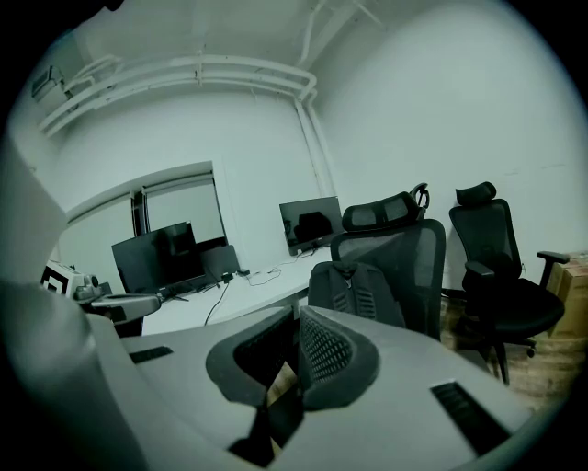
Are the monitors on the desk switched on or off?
They look off.
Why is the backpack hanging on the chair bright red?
It isn't red; it's dark grey or black.
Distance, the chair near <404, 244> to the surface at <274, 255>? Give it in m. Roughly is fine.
1.06m
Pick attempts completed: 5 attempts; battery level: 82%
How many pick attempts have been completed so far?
So far, 5 pick attempts have been completed.
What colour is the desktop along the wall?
White.
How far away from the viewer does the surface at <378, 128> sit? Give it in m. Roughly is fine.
1.18m
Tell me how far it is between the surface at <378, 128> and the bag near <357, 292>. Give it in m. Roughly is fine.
1.73m
